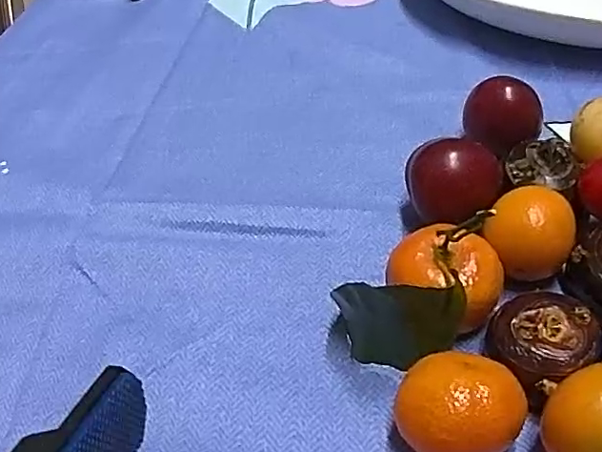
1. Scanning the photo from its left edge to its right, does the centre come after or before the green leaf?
before
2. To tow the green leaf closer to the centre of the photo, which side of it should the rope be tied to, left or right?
left
